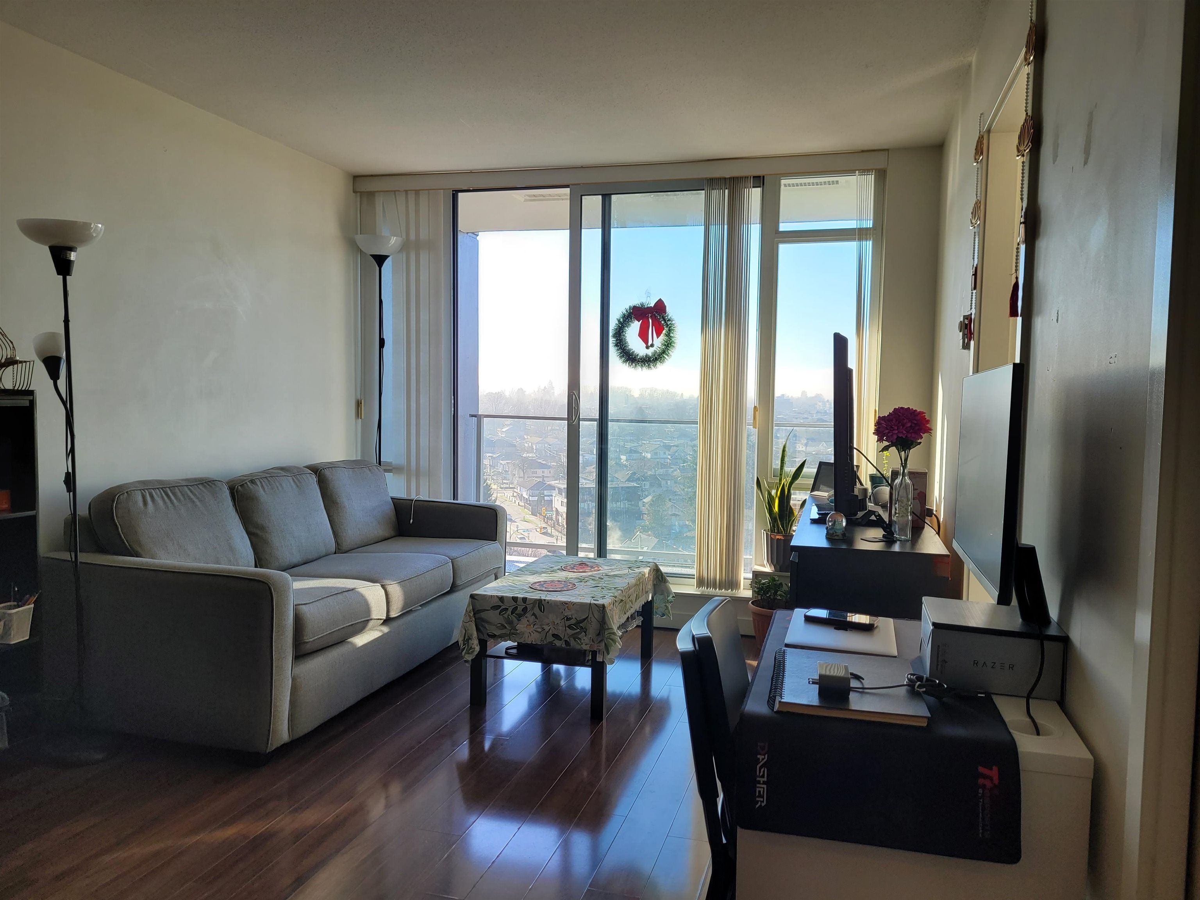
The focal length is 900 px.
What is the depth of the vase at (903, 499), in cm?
321.6
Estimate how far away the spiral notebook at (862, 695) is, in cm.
157.0
